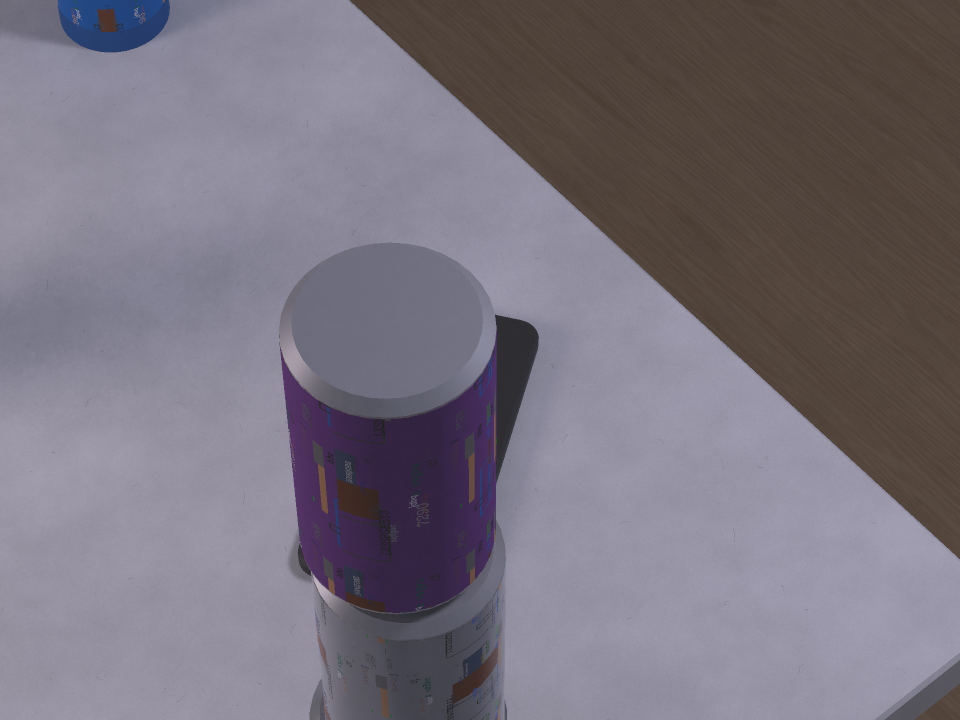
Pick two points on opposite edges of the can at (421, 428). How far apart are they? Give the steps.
Real size ≈ 6.4 cm
Opposite edges: (288, 428), (495, 428)
Apparent size = 495 - 288 = 207 px
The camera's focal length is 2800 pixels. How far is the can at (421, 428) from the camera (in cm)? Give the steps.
Depth = focal length * real size / apparent size = 2800 * 6.4 / 207 = 86.6 cm
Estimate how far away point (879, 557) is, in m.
1.211
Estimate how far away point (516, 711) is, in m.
1.168
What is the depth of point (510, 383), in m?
1.256
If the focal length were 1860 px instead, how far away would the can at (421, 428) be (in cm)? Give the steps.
Depth = focal length * real size / apparent size = 1860 * 6.4 / 207 = 57.5 cm
